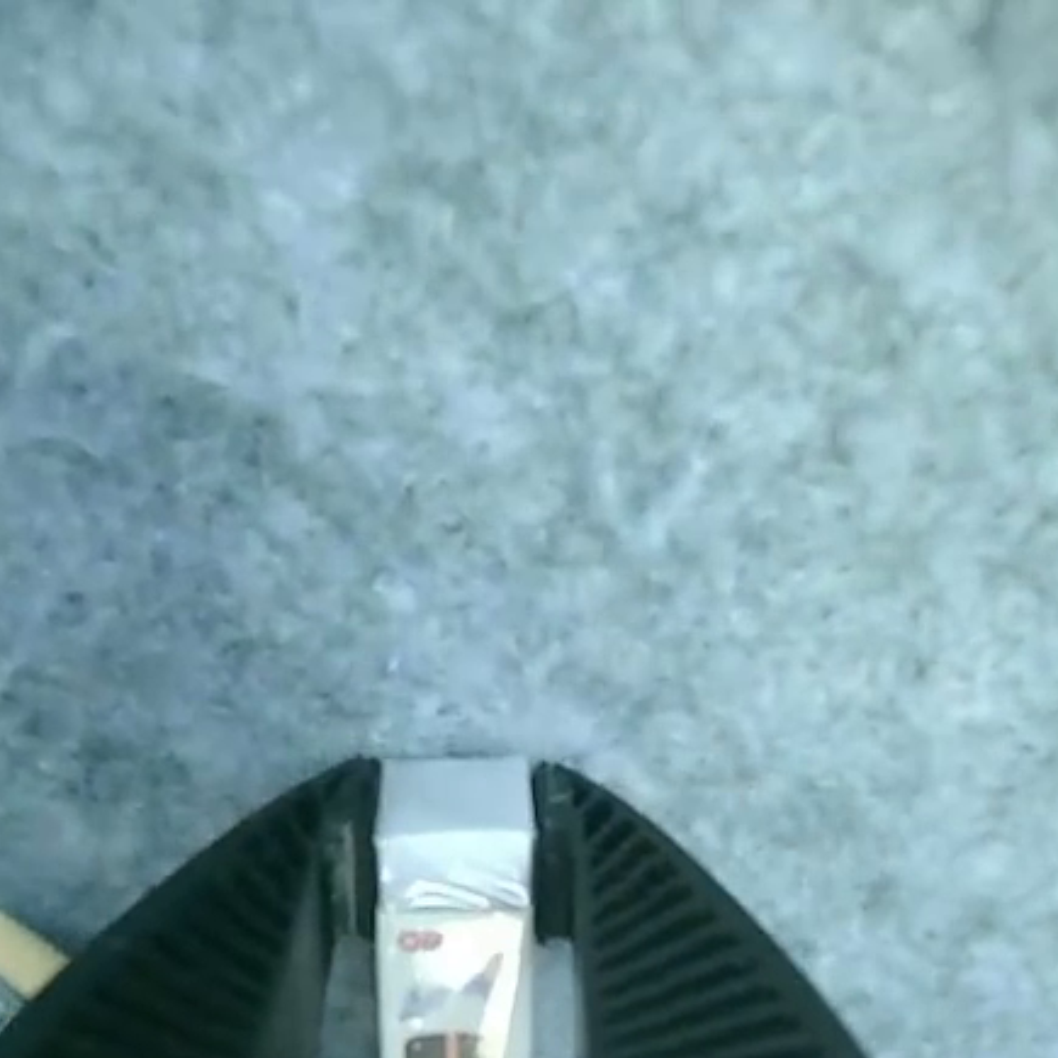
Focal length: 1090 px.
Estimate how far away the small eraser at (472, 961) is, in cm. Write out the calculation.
Actual span ≈ 1.6 cm
Edges: (375, 961), (531, 961)
Apparent span = 531 − 375 = 156 px
Depth = focal length × actual span ÷ apparent span = 1090 × 1.6 ÷ 156 = 11.2 cm
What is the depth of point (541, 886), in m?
0.11
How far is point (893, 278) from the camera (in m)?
0.10
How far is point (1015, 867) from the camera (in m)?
0.12
